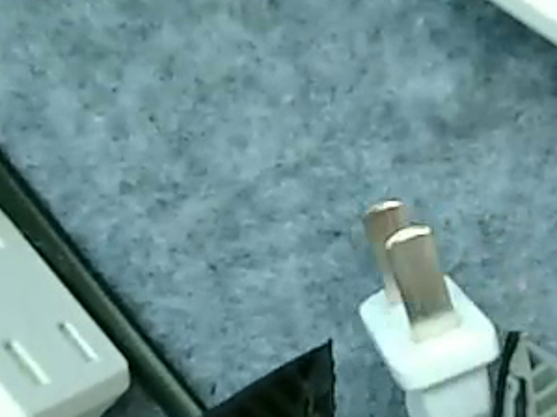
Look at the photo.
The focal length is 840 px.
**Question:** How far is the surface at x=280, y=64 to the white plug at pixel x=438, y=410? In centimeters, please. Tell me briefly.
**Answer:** Estimated: 5.4 centimeters.

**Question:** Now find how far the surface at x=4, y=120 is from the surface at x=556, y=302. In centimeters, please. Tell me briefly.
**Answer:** That's roughly 8.7 centimeters.

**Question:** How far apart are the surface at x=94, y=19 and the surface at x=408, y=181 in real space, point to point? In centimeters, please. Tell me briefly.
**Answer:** 5.0 centimeters or so.

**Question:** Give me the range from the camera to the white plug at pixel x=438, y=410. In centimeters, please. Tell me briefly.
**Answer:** About 11.5 centimeters from the camera.

